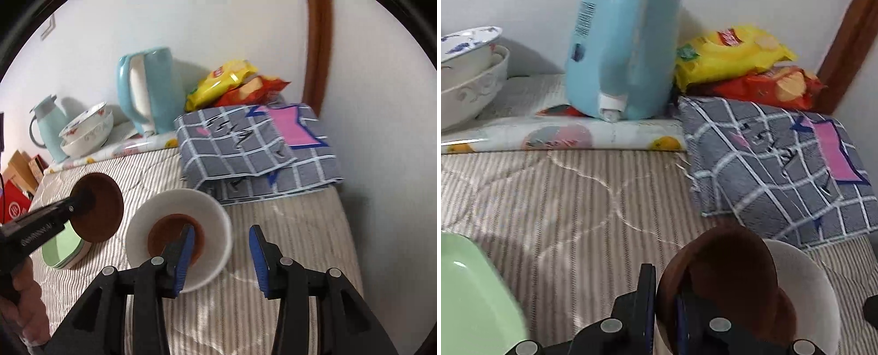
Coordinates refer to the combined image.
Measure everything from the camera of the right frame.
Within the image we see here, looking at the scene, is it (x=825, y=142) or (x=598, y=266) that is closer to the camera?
(x=598, y=266)

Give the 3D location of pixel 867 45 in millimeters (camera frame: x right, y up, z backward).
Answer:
(407, 277, -377)

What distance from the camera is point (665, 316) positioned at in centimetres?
9.5

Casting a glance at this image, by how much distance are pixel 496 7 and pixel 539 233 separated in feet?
1.182

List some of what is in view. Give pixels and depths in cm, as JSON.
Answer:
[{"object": "striped bed cover", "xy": [561, 201], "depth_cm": 25.5}]

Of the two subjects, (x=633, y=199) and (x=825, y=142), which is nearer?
(x=633, y=199)

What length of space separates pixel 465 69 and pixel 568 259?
24.7 cm

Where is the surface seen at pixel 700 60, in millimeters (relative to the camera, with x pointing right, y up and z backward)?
(56, 164, -351)

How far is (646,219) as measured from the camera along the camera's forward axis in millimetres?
260

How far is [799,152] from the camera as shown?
303 millimetres

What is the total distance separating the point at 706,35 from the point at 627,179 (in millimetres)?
270

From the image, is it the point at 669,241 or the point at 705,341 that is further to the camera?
the point at 669,241

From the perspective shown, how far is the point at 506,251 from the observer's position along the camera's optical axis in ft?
0.687

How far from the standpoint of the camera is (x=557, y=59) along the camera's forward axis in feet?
1.330

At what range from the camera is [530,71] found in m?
0.405

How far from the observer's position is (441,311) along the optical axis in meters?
0.147

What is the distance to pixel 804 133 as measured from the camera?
30.4 cm

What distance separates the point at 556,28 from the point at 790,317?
0.479m
